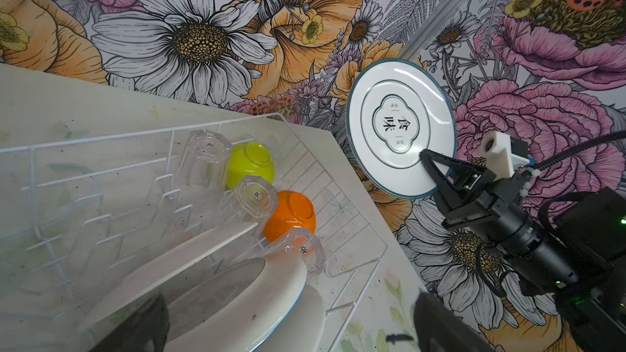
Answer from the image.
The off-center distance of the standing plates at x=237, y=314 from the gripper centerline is 3.7 centimeters to the left.
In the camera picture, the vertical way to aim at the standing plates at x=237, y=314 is down.
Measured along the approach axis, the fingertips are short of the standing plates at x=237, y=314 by 5.5 centimeters.
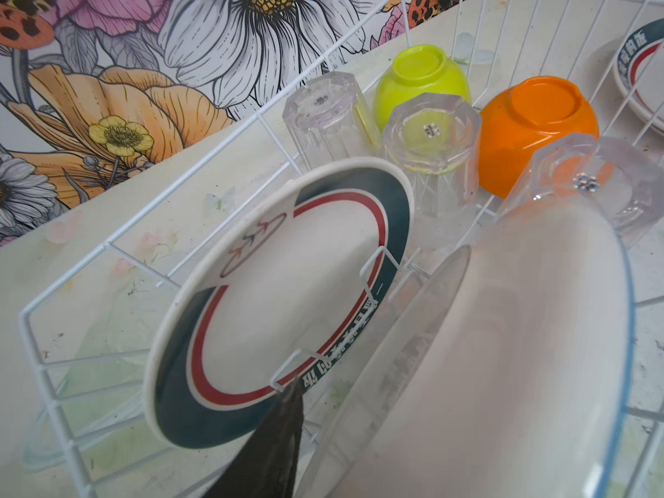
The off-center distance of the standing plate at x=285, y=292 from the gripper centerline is 4.3 centimeters to the left.
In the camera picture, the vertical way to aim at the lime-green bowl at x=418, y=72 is up.
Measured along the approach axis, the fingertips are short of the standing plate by 5.6 centimeters.
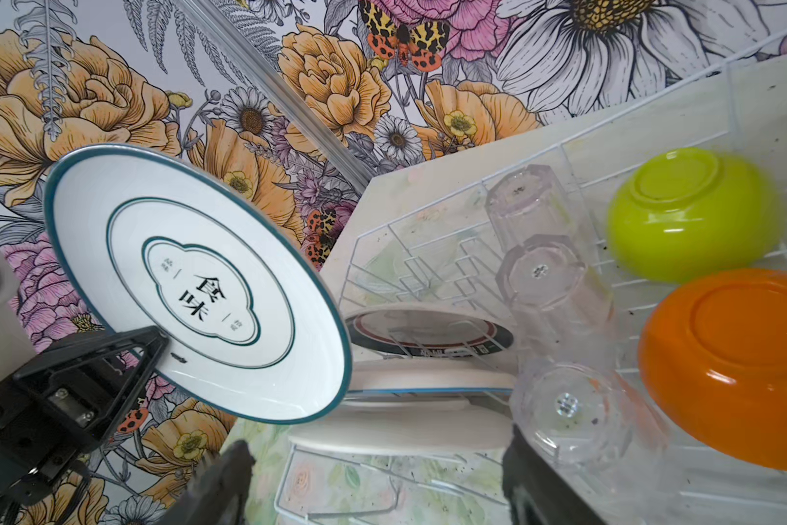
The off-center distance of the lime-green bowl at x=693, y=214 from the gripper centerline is 23.2 centimeters to the right.
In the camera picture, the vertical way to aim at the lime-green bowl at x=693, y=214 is up.
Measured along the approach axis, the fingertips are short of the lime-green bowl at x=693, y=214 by 16.5 centimeters.
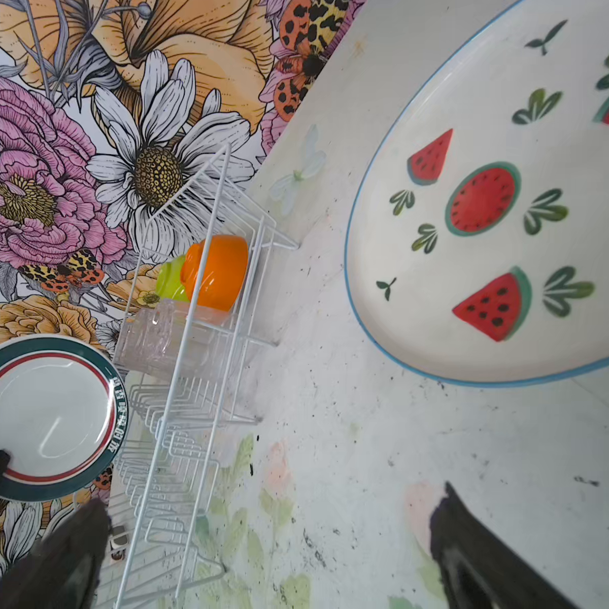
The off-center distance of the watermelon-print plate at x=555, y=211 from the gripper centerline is 13.9 centimeters to the right.
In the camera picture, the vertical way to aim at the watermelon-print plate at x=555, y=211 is up.
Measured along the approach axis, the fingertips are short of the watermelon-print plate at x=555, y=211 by 10.4 centimeters.
